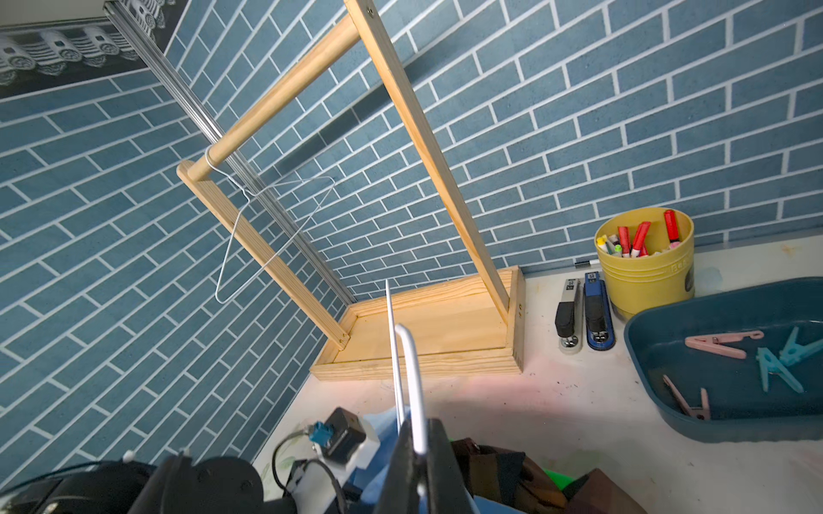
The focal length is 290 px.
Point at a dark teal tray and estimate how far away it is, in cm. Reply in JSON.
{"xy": [727, 316], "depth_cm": 40.1}
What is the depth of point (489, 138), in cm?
58.2
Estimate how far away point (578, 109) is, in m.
0.498
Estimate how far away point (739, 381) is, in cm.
36.8
